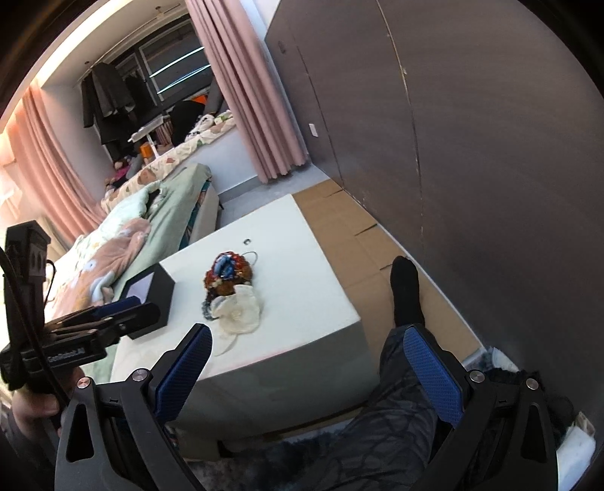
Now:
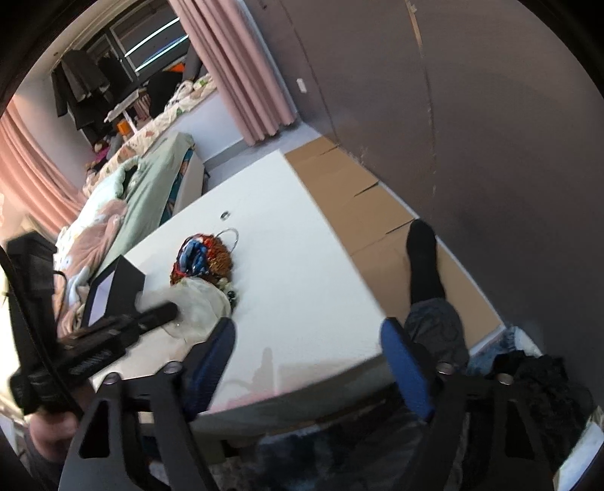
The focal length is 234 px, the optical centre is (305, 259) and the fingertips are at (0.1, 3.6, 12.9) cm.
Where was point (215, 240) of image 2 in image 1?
[241, 257]
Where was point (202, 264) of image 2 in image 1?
[231, 272]
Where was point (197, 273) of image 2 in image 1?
[227, 278]
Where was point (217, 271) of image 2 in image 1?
[242, 278]
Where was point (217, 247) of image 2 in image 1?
[242, 262]
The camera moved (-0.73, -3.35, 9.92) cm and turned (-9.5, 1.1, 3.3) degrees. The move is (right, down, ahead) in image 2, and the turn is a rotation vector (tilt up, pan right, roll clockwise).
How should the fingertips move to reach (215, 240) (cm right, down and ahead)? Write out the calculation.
Match in image 1: (241, 257)
Lens distortion: too large to triangulate
Depth by eye ≈ 24.4 cm
Right of the camera ≈ -10.0 cm
Down from the camera ≈ -2.1 cm
From the fingertips = (right, down, depth) − fingertips = (-10.0, -2.1, 24.4) − (0.1, 3.6, 12.9) = (-10.1, -5.7, 11.5) cm
Between the fingers? no
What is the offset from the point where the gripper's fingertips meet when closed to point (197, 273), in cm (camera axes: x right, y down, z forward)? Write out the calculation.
Match in image 1: (227, 278)
Lens distortion: small
With the camera's turn undone = (227, 278) rotated by (9.5, -1.1, -3.3) degrees = (222, 244)
Shift in y = 244 − 273 = -29 px
Pixels from centre = 244 − 259 = -15 px
Depth = (focal length × move down − pixels from centre × move ahead) ÷ shift = (234 × (-3.35) − (-15) × 9.92) ÷ (-29) = (-783.9 − (-148.8)) ÷ (-29) = -635.1 ÷ (-29) = 21.9 cm
Right of the camera ≈ -11.0 cm
Down from the camera ≈ 1.4 cm
From the fingertips = (right, down, depth) − fingertips = (-11.0, 1.4, 21.9) − (0.1, 3.6, 12.9) = (-11.1, -2.2, 9.0) cm
Between the fingers? no
